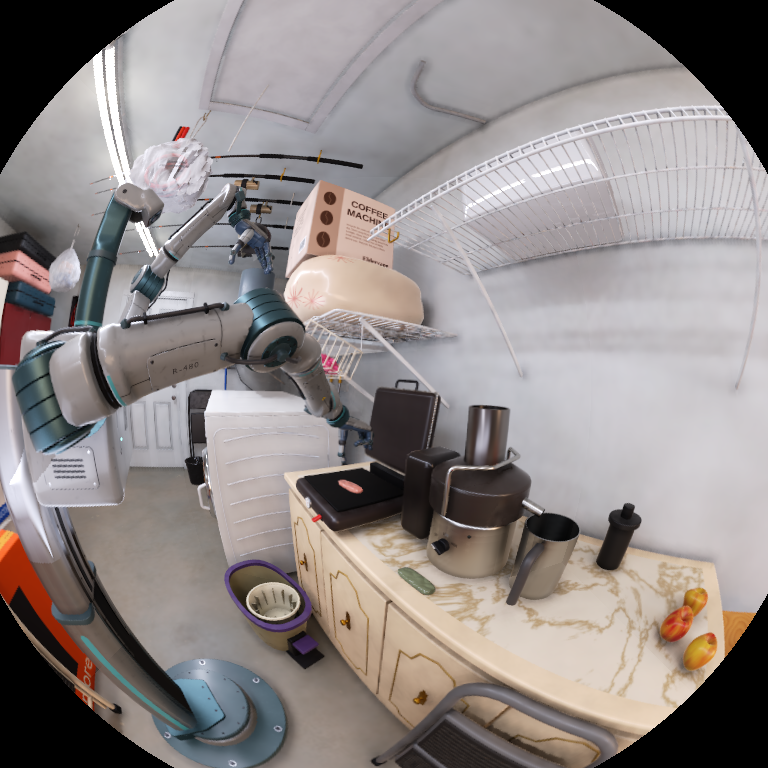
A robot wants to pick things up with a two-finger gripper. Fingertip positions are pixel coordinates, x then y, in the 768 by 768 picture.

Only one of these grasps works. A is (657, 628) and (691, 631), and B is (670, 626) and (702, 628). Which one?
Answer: A

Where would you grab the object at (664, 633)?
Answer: [[661, 617], [688, 636]]

